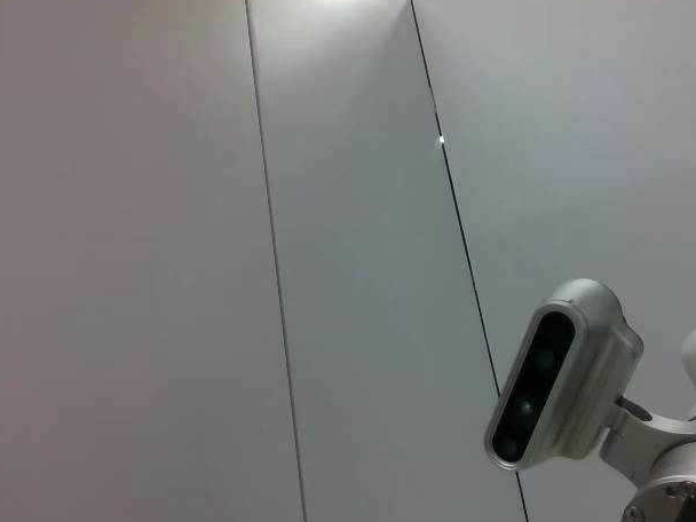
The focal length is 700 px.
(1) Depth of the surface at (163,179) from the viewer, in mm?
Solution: about 535 millimetres
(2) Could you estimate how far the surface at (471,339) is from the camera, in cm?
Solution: about 80.6 centimetres
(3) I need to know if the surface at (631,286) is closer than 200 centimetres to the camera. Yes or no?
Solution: yes
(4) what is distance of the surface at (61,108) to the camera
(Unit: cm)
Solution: about 48.7 centimetres
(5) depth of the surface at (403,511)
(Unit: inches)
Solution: about 24.3 inches
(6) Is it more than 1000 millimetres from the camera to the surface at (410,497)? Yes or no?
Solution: no
